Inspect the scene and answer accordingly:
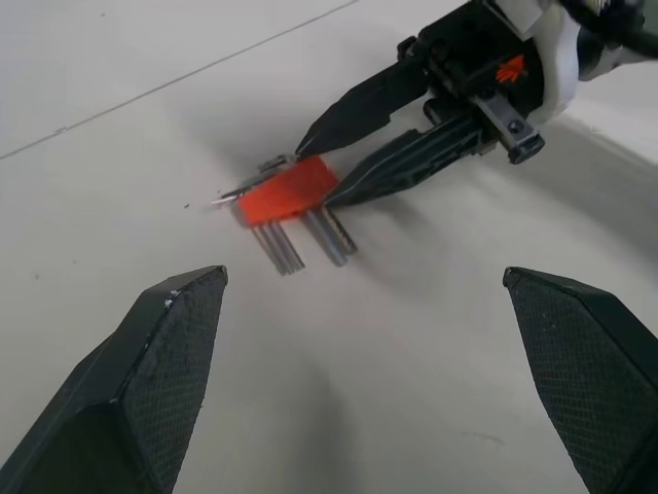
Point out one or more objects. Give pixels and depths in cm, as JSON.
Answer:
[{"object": "holder", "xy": [290, 191], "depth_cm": 20.5}]

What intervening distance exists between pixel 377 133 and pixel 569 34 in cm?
11.1

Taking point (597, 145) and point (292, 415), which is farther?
point (597, 145)

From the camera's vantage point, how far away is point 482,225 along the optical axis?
206 mm

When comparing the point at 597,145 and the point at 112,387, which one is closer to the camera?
the point at 112,387

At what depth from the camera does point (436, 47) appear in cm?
17.6

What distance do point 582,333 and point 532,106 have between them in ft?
0.433

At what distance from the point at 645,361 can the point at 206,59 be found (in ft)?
0.955

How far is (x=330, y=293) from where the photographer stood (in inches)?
7.09

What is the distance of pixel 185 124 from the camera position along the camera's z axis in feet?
0.774

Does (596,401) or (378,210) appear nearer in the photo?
(596,401)

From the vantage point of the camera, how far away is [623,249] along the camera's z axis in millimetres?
205

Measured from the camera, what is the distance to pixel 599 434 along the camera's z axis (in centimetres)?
6.7

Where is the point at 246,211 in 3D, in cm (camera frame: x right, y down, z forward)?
(-4.0, -1.8, 19.8)

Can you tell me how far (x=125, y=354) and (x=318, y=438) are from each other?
0.098m

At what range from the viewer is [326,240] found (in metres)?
0.196

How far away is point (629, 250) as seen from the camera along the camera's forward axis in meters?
0.205

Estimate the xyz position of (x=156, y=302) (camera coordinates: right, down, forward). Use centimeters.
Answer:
(-3.1, 1.0, 7.3)
